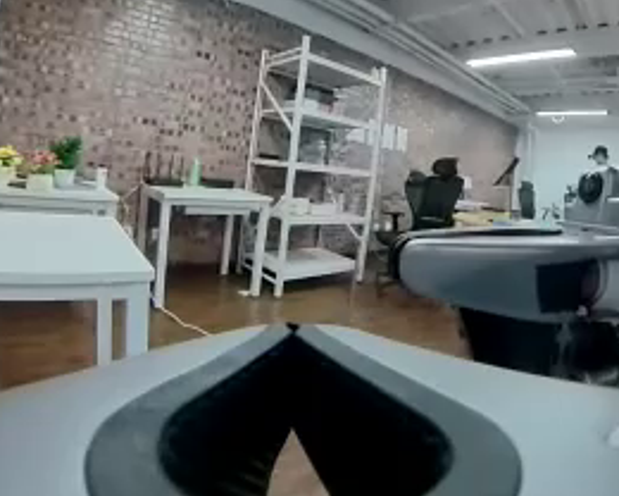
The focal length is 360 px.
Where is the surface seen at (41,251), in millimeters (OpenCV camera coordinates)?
(-623, 37, 731)

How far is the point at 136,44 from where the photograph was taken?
2.073 meters

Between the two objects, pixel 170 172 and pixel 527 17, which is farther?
pixel 527 17

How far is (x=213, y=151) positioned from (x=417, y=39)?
2.509 m

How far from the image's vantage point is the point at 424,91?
14.463 ft

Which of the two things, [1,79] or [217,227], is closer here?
[1,79]

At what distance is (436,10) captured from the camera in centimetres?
283.4

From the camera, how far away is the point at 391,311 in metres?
2.725

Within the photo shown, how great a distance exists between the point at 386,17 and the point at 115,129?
262.5cm

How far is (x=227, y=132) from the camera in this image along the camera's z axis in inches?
107.93

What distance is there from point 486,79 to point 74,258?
5.414 m

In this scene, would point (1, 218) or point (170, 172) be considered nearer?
point (1, 218)

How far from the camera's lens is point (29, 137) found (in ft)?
6.023

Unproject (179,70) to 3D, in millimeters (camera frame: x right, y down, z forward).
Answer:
(-972, -1293, 2334)

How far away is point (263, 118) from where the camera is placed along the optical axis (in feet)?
9.598

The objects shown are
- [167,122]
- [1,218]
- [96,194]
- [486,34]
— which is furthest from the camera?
[486,34]

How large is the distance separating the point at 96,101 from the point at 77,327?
1.459m

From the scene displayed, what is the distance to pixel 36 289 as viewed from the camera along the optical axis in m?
0.631

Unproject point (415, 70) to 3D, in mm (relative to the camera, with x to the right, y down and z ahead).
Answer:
(1394, -2200, 4104)

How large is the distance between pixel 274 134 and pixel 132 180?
1303 millimetres

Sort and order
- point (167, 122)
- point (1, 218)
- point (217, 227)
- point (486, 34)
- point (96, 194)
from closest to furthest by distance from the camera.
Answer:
1. point (1, 218)
2. point (96, 194)
3. point (167, 122)
4. point (217, 227)
5. point (486, 34)

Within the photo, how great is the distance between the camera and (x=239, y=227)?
3096 millimetres

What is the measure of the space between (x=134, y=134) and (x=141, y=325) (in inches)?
77.24
